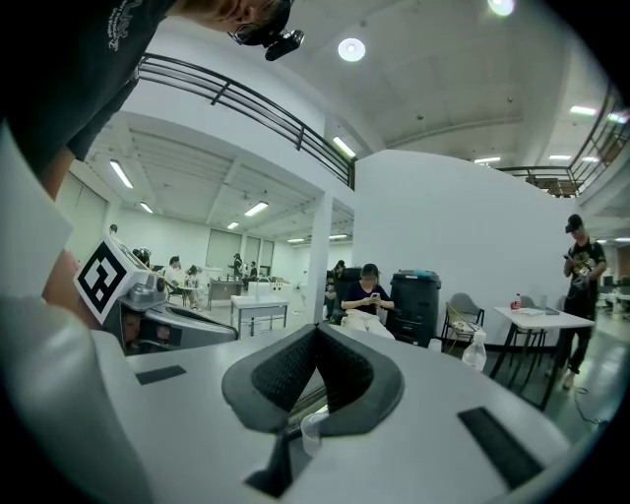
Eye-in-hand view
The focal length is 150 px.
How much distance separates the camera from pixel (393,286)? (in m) 1.691 m
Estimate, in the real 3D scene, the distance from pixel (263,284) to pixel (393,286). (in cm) 383.7 cm
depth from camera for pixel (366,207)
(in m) 2.879 m
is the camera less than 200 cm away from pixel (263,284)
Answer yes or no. no
